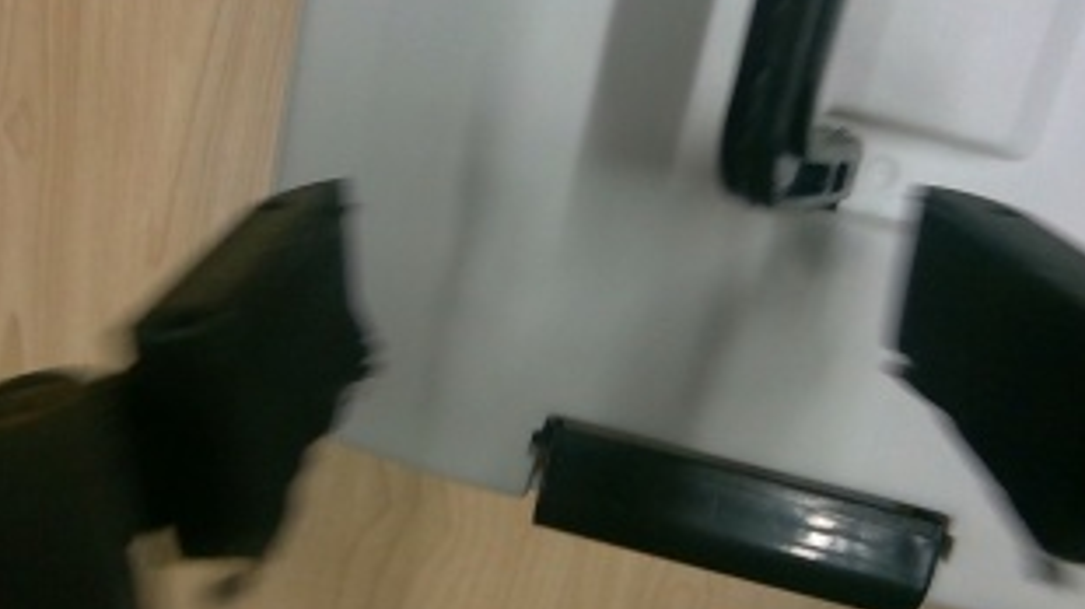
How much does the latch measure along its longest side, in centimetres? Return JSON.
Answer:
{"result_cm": 6.9}
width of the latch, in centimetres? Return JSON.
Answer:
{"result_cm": 1.9}
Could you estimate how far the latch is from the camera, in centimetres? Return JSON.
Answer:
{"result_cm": 12.6}
